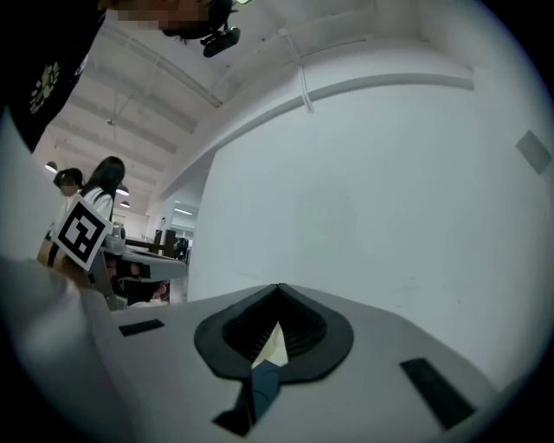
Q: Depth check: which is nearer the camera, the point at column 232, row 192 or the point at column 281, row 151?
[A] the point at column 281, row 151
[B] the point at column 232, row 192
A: A
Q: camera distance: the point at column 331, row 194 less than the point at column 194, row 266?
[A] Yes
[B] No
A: A
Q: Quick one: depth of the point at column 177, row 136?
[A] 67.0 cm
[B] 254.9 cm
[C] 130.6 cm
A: B
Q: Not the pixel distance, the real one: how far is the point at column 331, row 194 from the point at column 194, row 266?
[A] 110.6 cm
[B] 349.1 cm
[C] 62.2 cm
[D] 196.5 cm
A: A
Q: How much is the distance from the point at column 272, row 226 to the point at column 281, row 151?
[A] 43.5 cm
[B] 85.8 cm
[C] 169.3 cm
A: A
